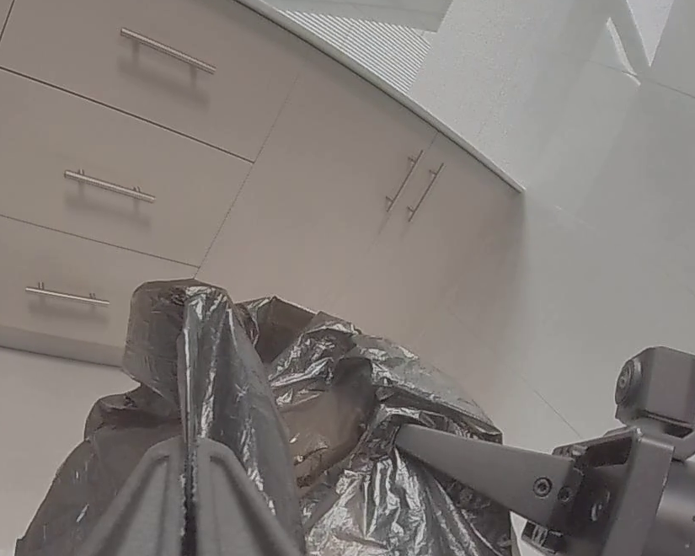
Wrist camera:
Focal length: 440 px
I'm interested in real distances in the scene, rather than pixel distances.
The segment joining the spot at pixel column 510, row 322 and the spot at pixel column 140, row 224 has a length of 0.97 m.
The distance separating the spot at pixel column 269, row 180 and the spot at pixel column 441, row 293 is roughly 0.71 m.
From the viewpoint of this photo, the spot at pixel column 296, row 290 is 0.97 m away.
The z-distance from the camera to the spot at pixel column 510, row 322 is 1.21 m.
The spot at pixel column 140, row 224 appears at a camera distance of 0.66 m.
A straight line from the spot at pixel column 296, row 290 to the spot at pixel column 551, row 65 would be 0.99 m long.
The camera sees the spot at pixel column 551, row 65 at a depth of 1.21 m.
